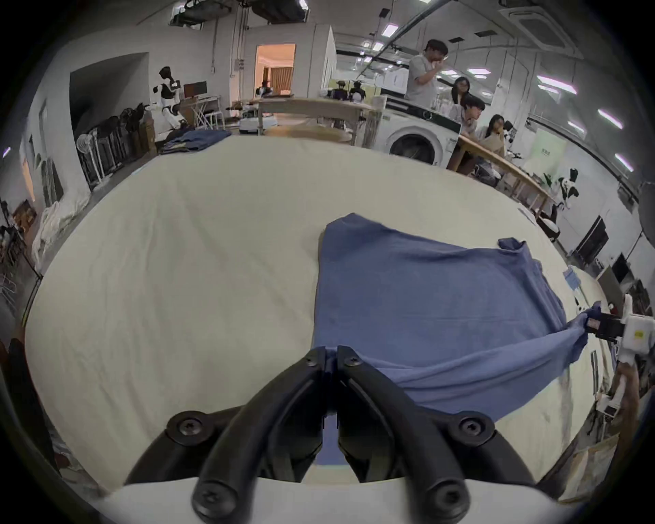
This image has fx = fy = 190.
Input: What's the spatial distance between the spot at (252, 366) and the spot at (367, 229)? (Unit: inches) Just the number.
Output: 9.6
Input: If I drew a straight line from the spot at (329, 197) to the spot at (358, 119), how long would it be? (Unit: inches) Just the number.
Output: 46.5
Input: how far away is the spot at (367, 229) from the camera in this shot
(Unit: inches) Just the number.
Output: 11.6
